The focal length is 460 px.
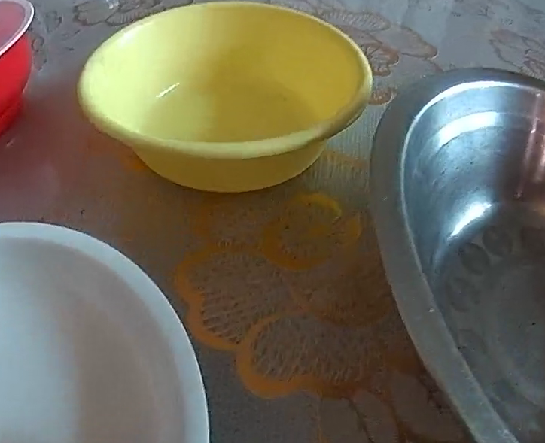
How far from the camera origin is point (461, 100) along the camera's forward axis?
15.7cm

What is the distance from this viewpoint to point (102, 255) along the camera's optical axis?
13.3 cm

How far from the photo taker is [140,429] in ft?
0.375

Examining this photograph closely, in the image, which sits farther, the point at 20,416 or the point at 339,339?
the point at 339,339

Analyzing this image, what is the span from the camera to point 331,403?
13.7 cm

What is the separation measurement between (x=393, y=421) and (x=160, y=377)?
0.075m

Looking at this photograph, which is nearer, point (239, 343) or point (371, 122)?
point (239, 343)

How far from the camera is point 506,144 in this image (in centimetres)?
17.3

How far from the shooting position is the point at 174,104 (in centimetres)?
21.5

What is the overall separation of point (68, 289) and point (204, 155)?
0.061m

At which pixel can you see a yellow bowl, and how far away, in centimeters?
(224, 93), 22.1 centimeters

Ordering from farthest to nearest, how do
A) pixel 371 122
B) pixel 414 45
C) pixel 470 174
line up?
pixel 414 45, pixel 371 122, pixel 470 174

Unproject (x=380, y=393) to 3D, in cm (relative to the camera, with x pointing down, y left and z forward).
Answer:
(5.2, -3.7, 14.0)

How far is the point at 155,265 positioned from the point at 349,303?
71 millimetres

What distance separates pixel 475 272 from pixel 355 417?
78mm

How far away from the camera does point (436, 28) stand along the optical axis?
29.7 cm

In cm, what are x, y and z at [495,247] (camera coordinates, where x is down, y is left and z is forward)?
(0.5, -9.5, 17.9)

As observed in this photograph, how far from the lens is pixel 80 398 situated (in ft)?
0.404
